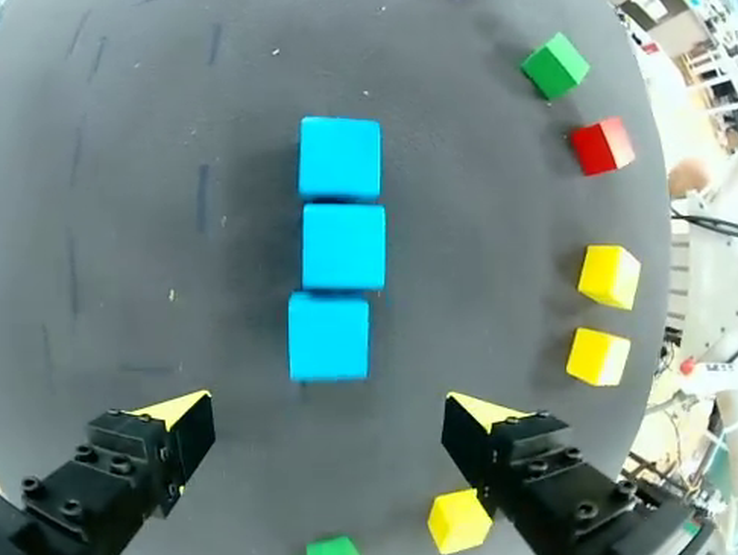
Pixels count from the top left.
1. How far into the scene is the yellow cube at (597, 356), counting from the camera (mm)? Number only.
136
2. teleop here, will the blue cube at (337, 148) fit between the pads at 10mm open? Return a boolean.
False
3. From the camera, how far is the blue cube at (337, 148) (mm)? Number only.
112
